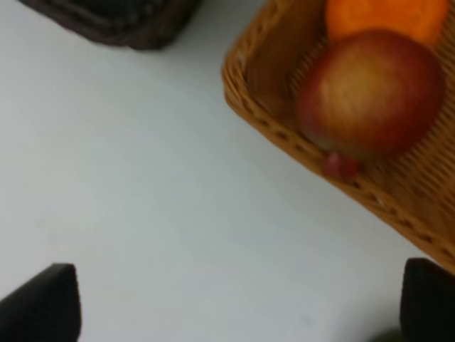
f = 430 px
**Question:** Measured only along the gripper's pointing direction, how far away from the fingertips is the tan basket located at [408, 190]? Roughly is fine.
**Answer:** The tan basket located at [408, 190]: 20 centimetres.

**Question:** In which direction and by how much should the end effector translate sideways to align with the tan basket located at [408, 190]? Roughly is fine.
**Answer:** My estimate is 14 centimetres to the right.

